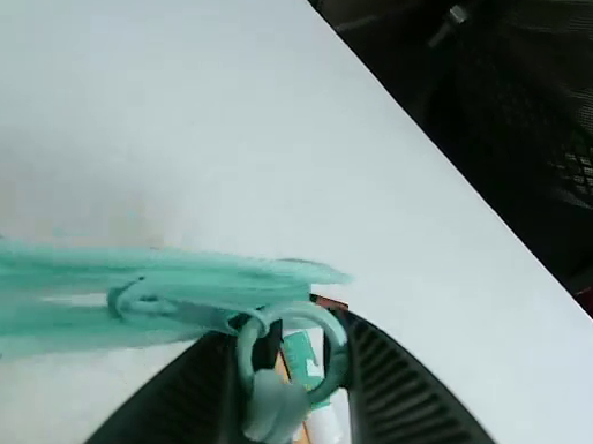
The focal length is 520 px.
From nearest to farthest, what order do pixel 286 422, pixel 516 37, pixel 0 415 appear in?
pixel 286 422 < pixel 0 415 < pixel 516 37

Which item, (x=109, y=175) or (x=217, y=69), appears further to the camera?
(x=217, y=69)

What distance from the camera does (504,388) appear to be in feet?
1.26

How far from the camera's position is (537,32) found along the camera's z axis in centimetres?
62.6

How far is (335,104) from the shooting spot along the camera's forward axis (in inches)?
18.09

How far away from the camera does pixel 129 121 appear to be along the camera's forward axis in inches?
14.56

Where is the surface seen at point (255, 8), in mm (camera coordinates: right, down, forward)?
(-36, -191, 475)

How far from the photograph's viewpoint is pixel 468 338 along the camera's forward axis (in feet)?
1.29

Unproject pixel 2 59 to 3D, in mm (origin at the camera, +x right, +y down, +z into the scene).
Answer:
(-191, -106, 354)

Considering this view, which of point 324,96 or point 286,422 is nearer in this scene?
point 286,422

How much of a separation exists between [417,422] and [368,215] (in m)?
0.33

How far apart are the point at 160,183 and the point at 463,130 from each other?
51.5 centimetres

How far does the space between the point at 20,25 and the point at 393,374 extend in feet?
1.24

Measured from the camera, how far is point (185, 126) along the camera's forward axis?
38.6 cm

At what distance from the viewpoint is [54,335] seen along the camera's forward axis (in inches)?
4.45

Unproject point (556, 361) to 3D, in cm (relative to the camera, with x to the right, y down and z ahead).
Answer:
(21.3, 11.5, 41.5)

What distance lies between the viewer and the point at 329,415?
1.056ft

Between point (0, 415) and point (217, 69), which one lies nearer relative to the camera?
point (0, 415)

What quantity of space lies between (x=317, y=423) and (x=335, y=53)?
0.33m

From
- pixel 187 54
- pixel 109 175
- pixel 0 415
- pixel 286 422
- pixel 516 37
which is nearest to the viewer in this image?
pixel 286 422

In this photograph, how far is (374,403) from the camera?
9.5 centimetres

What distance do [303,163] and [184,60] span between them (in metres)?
0.12

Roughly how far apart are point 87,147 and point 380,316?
230mm
